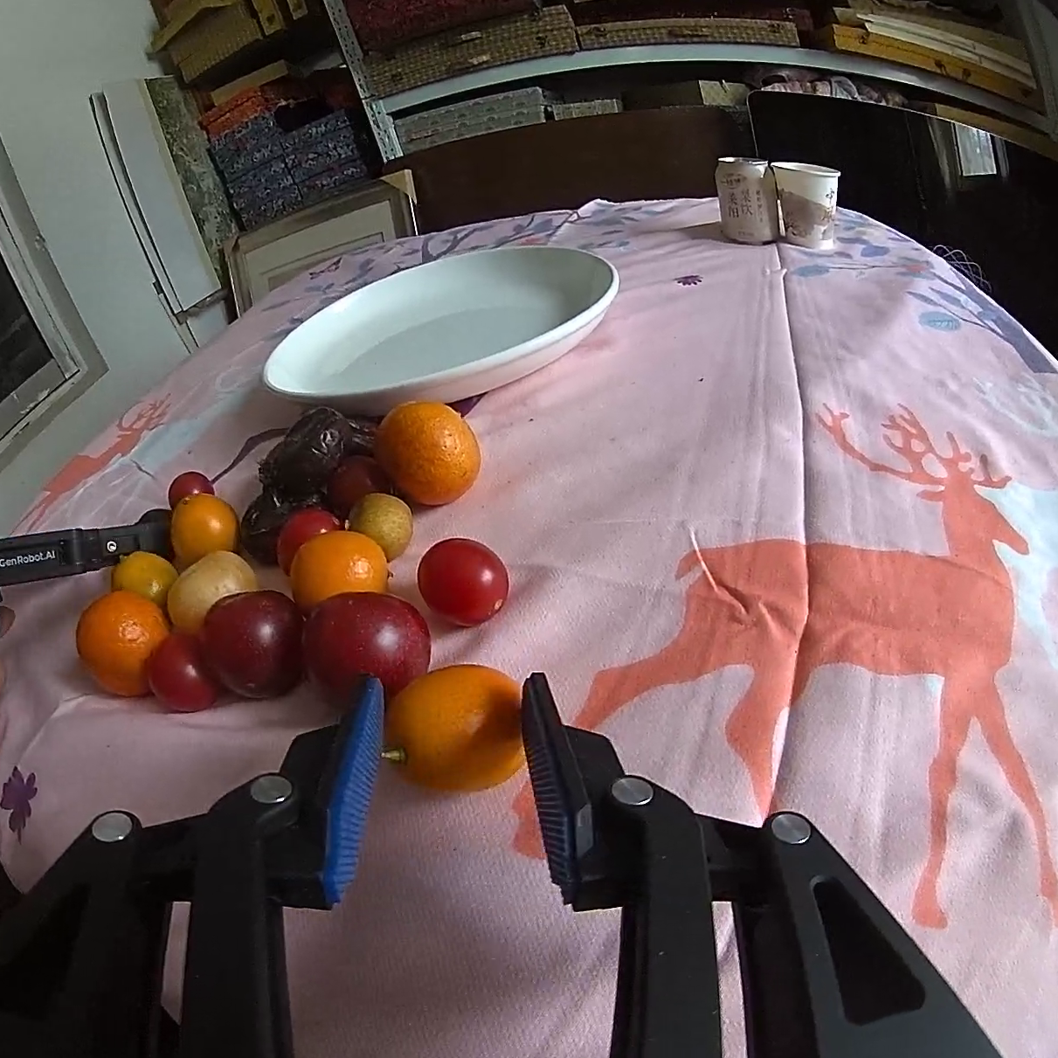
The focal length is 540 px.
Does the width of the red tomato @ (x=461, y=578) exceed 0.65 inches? yes
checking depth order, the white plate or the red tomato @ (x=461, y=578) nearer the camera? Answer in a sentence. That's the red tomato.
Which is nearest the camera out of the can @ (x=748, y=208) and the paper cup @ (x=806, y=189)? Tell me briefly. The paper cup.
